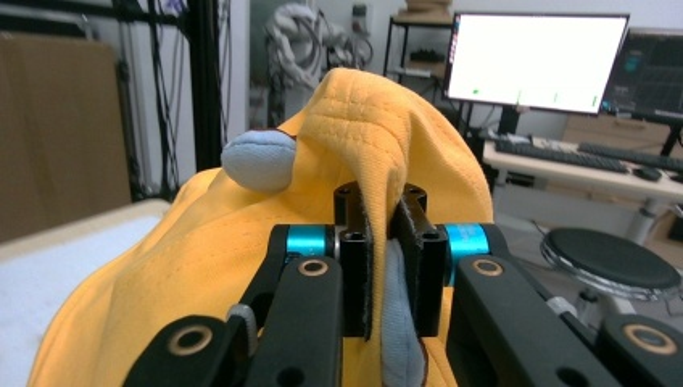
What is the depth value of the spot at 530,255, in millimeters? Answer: Roughly 1930 millimeters from the viewpoint.
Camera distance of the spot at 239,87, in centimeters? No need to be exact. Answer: The depth is 226 centimeters.
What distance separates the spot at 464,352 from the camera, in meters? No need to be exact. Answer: 0.07 meters, roughly.
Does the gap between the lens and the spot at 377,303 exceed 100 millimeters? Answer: no
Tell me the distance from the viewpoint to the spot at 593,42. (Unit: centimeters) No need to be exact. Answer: That's 130 centimeters.
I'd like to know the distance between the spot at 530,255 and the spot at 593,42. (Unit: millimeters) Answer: I'd say 1111 millimeters.
